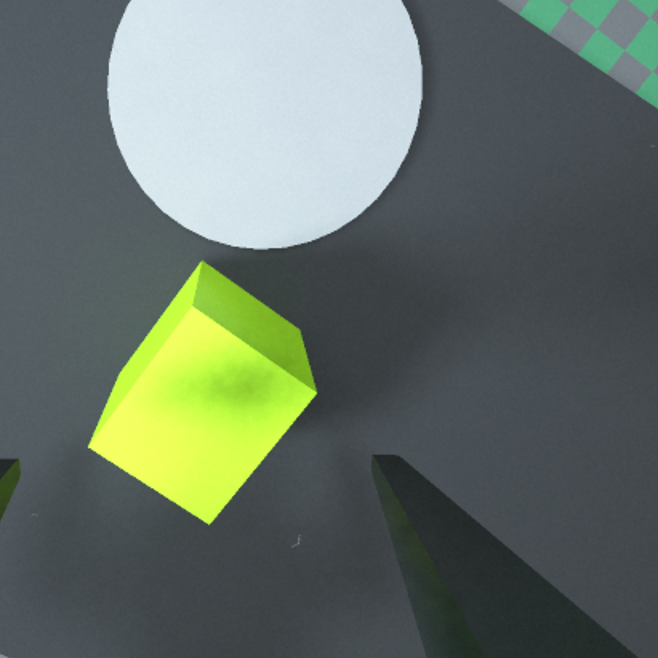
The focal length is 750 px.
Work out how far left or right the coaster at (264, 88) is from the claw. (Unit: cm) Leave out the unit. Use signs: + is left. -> -1.8
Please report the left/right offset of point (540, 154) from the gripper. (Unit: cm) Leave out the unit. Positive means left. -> -10.6
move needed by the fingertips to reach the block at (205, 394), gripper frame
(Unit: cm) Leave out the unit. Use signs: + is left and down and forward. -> (-0.1, -0.5, 3.1)
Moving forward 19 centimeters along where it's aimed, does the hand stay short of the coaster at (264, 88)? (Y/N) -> N.
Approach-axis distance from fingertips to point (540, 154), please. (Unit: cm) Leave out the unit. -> 8.8
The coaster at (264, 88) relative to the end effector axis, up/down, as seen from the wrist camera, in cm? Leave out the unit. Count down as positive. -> -8.5
